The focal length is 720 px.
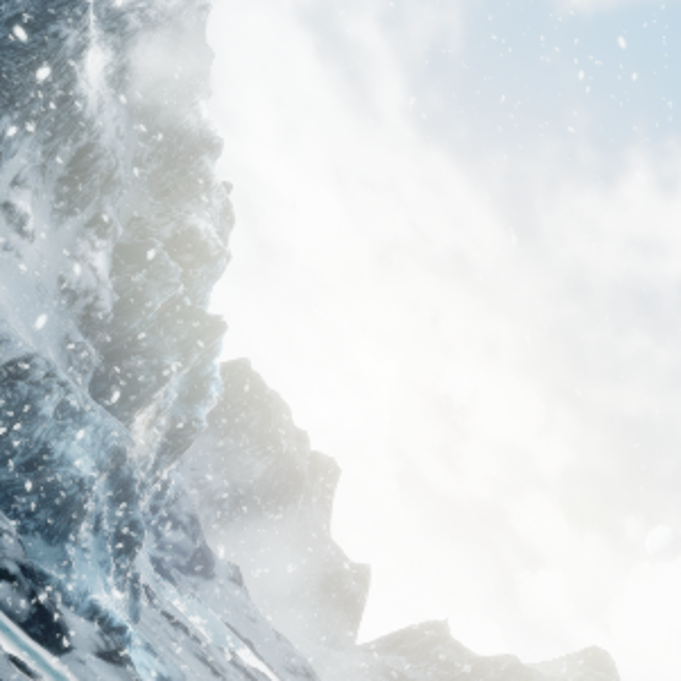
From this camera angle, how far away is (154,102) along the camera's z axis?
53.1 m

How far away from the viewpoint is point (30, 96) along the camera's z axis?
125ft

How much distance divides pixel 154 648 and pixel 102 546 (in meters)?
4.50

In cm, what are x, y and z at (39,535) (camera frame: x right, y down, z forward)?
(-955, 656, 2505)

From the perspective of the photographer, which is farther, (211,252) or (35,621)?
(211,252)

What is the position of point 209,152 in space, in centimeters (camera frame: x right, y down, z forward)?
(-862, -1276, 5622)

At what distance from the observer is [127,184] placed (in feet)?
166

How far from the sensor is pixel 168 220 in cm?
5140

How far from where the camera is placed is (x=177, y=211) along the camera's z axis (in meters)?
52.1

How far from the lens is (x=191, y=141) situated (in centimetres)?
5550

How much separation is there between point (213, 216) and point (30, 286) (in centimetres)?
1978

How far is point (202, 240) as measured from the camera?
51834 millimetres

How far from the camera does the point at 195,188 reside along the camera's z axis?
54982 millimetres

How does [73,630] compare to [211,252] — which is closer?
[73,630]

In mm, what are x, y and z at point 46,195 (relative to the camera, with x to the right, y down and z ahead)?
(-14322, -6850, 41348)

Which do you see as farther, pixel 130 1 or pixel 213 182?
pixel 213 182

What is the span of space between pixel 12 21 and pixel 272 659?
2251 inches

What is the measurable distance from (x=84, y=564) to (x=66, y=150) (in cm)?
2520

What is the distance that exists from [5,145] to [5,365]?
14.0 metres

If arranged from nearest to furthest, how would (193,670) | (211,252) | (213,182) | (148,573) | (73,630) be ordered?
(73,630) < (193,670) < (148,573) < (211,252) < (213,182)

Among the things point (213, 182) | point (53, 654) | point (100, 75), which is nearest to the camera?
point (53, 654)

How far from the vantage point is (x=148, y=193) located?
52300mm

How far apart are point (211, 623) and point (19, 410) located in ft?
129
